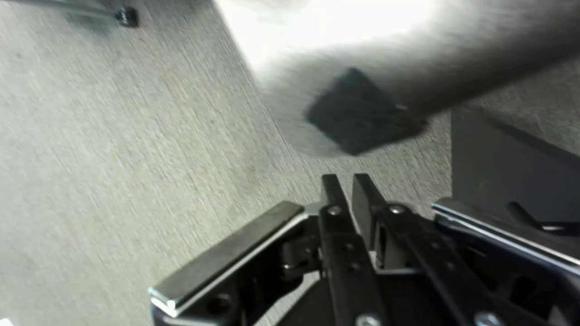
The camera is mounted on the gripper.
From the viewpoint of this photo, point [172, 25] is 92 centimetres away.
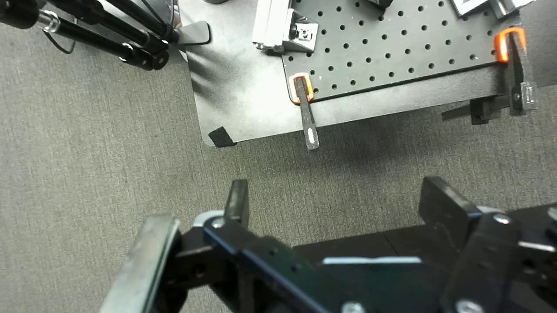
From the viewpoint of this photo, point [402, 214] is 116 centimetres away.
